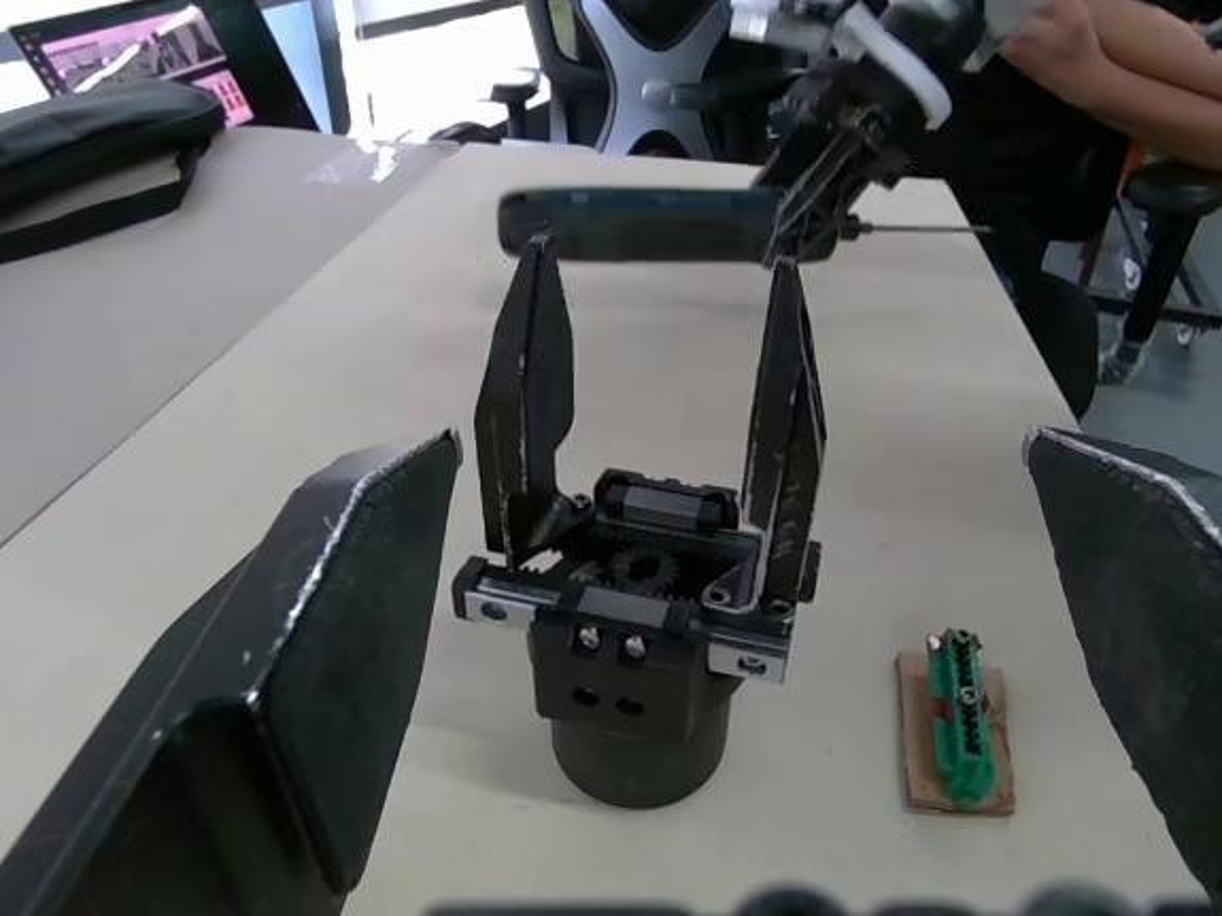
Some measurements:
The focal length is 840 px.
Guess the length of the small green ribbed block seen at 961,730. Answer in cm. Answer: 4.8 centimetres
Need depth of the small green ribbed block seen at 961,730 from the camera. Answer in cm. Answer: 21.9 centimetres
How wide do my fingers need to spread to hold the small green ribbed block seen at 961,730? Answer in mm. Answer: 14 millimetres
